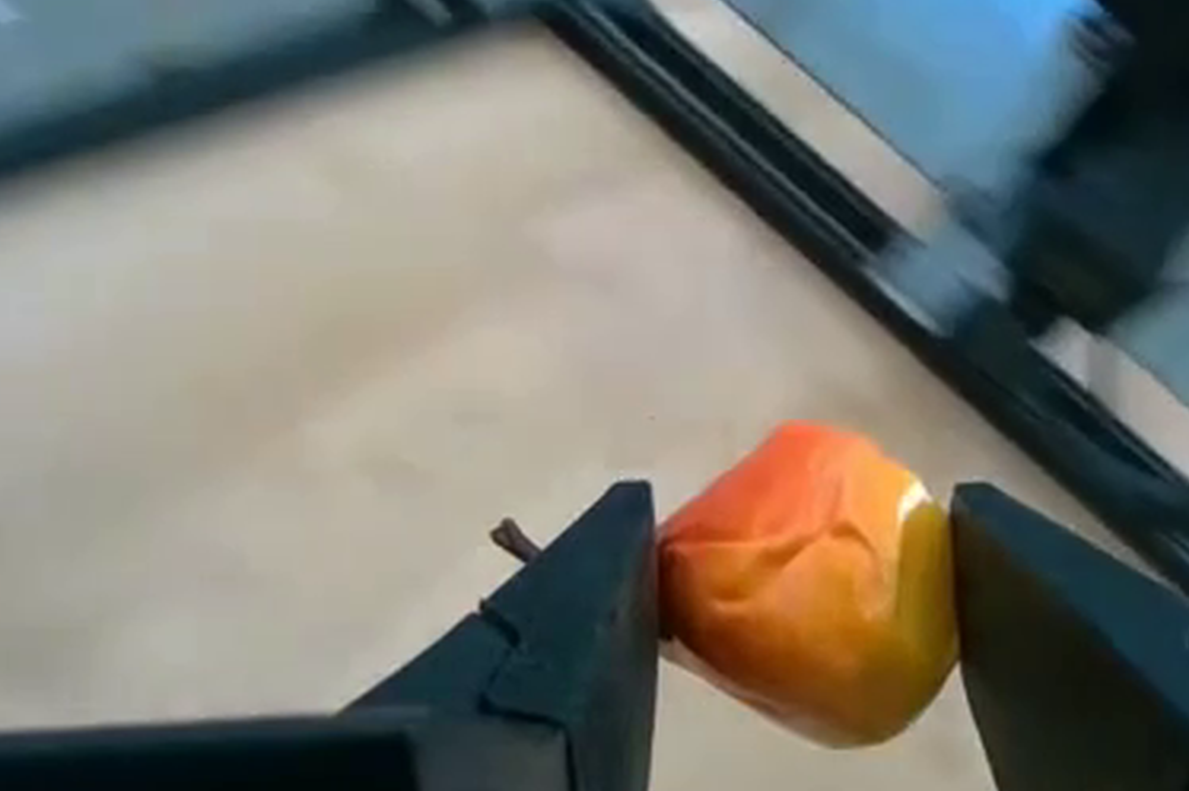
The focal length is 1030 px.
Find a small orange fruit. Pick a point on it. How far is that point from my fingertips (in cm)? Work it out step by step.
Where the fingertips would meet: pixel (809, 520), depth ≈ 11.0 cm
Small orange fruit: pixel (802, 579), depth ≈ 9.1 cm
Ahead = object depth - fingertip depth = 9.1 - 11.0 = -1.9 cm
Right of the fingertips ≈ -0.2 cm
Down from the fingertips ≈ 0.2 cm
Total distance = sqrt(ahead^2 + right^2 + down^2) = sqrt((-1.9)^2 + (-0.2)^2 + 0.2^2) = 1.9 cm
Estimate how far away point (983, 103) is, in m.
2.959
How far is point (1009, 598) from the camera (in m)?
0.087
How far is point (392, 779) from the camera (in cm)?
3.7
